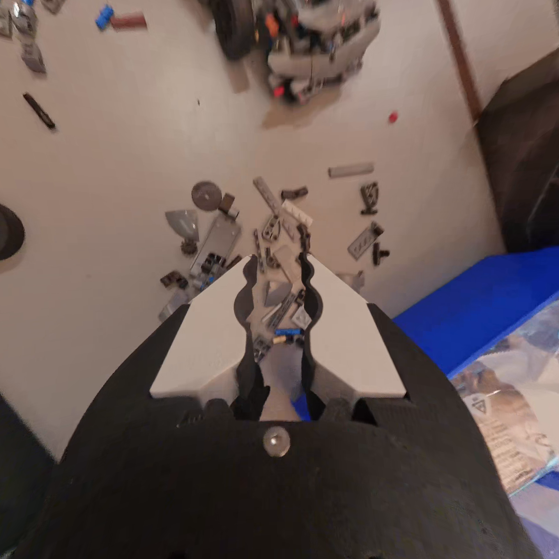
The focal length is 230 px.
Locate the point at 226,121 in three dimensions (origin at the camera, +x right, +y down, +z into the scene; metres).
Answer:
(-0.044, -0.132, 0.197)

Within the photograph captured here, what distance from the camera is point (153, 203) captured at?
18.6cm

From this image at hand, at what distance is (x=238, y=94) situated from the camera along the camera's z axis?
19.7 cm

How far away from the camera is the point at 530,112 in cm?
21.9

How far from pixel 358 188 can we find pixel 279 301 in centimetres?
13.6

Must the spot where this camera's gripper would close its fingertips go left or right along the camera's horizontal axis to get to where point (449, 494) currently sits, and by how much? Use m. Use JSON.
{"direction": "right", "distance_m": 0.030}

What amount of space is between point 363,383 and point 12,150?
0.257 meters

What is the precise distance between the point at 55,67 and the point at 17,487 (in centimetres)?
29.2

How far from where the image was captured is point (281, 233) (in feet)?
0.700

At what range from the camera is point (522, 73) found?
9.67 inches

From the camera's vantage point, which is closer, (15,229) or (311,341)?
(311,341)

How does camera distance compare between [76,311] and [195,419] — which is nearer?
[195,419]

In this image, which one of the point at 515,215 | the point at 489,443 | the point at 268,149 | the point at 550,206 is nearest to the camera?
the point at 489,443

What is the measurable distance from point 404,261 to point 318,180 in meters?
0.126

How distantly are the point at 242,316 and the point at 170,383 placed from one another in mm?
38

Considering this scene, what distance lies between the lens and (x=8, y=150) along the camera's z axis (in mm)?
161

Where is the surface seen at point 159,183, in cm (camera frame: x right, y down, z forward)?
(-9.5, -7.6, 18.6)

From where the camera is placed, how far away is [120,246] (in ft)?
0.599

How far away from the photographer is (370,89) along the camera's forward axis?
0.746 feet

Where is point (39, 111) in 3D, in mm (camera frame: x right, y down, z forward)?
(-164, -114, 160)

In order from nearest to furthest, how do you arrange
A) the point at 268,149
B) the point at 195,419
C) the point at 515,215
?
the point at 195,419, the point at 268,149, the point at 515,215

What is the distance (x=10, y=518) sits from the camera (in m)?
0.160

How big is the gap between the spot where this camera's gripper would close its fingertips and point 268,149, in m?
0.114

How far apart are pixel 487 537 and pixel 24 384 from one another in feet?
0.858

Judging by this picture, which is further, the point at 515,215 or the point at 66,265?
the point at 515,215

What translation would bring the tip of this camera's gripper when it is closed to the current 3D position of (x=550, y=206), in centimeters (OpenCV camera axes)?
(26.9, -5.8, 8.0)

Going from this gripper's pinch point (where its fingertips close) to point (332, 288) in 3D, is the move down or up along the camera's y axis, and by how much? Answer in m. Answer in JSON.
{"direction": "down", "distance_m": 0.019}
